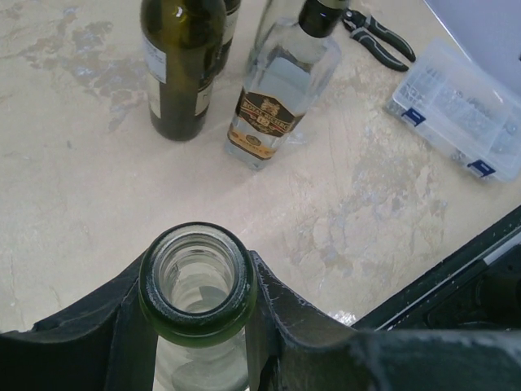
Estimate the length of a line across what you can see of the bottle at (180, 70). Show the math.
Real span: about 6.4 cm
Endpoints: (148, 70), (216, 70)
Apparent span = 216 - 148 = 68 px
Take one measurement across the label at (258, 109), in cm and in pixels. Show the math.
Real span: about 5.9 cm
Endpoints: (240, 98), (291, 130)
Apparent span = sqrt((291 - 240)^2 + (130 - 98)^2) = 60 px
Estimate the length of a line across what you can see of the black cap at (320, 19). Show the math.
Real span: about 2.8 cm
Endpoints: (299, 19), (339, 19)
Apparent span = 339 - 299 = 40 px
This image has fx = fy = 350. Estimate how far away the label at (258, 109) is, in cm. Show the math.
Distance = focal length * real span / apparent span = 350 * 5.9 / 60 = 34.4 cm
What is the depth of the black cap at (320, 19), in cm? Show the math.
Distance = focal length * real span / apparent span = 350 * 2.8 / 40 = 24.5 cm
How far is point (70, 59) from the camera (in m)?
0.47
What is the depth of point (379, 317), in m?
0.44
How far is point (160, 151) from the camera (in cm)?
45.8
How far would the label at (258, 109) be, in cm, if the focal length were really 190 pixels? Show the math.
Distance = focal length * real span / apparent span = 190 * 5.9 / 60 = 18.7 cm
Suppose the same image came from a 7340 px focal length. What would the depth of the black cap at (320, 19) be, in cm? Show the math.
Distance = focal length * real span / apparent span = 7340 * 2.8 / 40 = 513.8 cm
